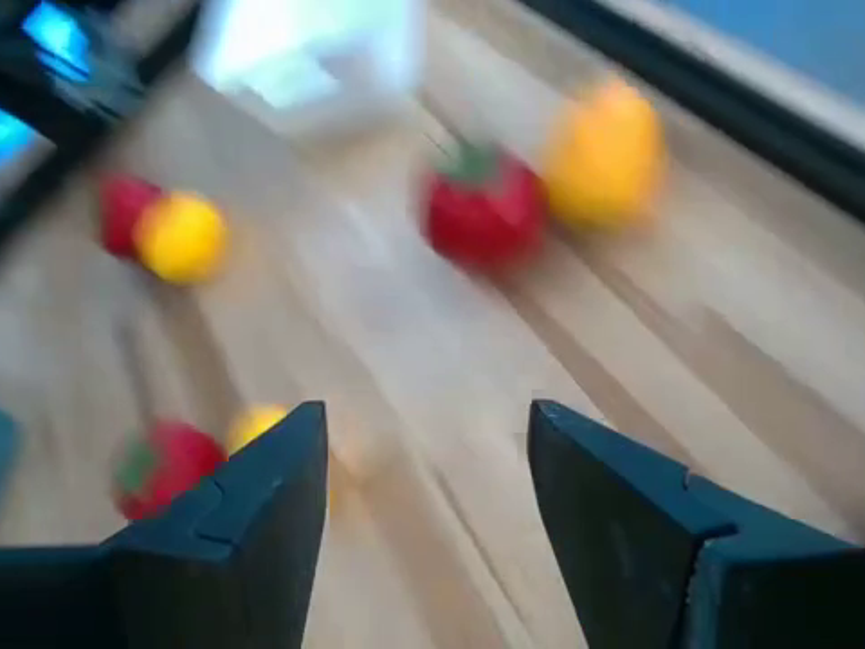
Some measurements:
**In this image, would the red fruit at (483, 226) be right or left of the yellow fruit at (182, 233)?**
right

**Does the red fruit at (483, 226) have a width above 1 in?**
yes

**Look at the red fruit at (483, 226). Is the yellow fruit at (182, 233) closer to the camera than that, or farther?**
farther

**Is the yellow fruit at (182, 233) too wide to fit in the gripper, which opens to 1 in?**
yes

